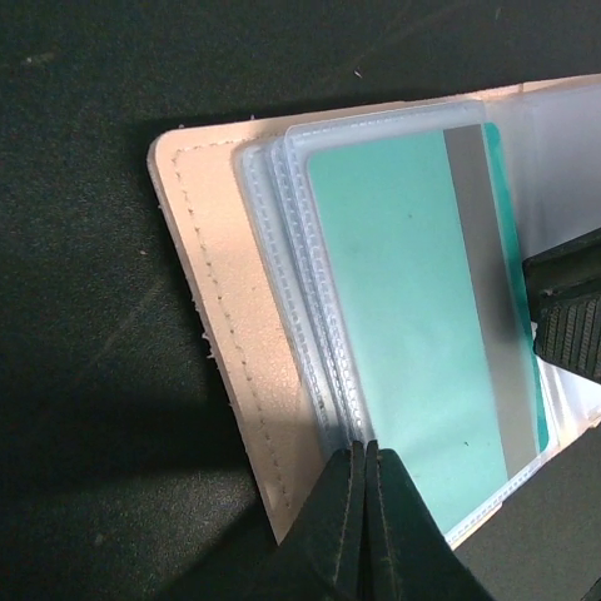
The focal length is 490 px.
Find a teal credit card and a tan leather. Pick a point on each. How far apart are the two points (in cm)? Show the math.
Teal credit card: pixel (417, 224), depth ~ 10.2 cm
Tan leather: pixel (192, 162), depth ~ 8.1 cm
Gap across the image ~ 4.0 cm
Depth gap = 10.2 - 8.1 = 2.1 cm
Distance = sqrt(gap across the image**2 + depth gap**2) = sqrt(4.0**2 + 2.1**2) = 4.5 cm
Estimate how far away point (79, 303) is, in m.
0.074
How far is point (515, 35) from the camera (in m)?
0.140
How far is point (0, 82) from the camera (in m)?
0.069
